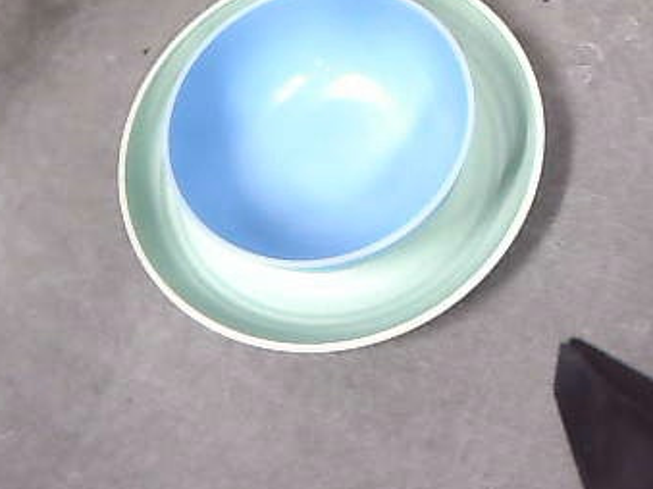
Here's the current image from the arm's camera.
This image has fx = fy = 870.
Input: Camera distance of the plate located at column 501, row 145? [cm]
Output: Around 40.5 cm.
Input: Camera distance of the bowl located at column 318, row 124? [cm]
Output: Around 43.1 cm.
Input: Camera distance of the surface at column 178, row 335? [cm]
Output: Around 41.3 cm.
